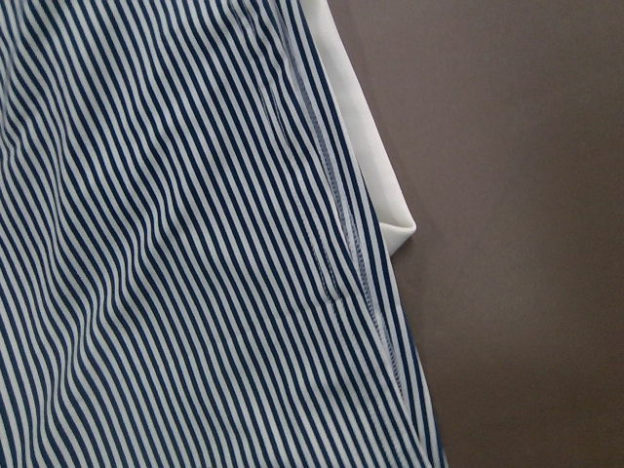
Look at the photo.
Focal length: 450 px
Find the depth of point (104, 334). About 262 mm.
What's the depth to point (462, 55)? About 248 mm.
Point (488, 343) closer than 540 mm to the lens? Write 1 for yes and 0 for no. 1
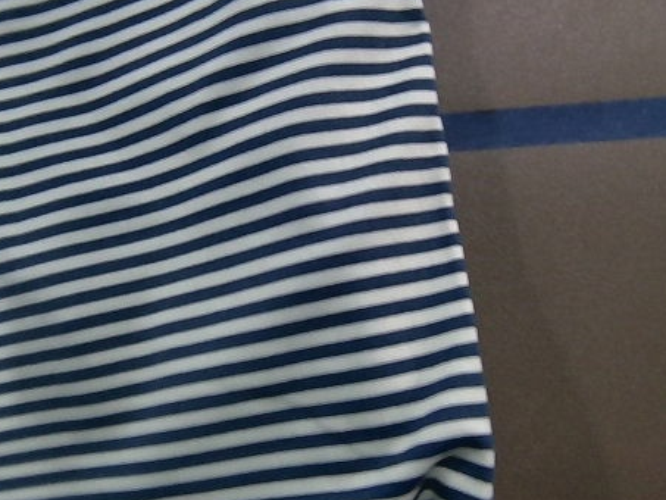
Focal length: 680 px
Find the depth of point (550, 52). About 167 mm.
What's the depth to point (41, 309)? About 172 mm.
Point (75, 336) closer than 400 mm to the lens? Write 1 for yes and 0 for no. 1
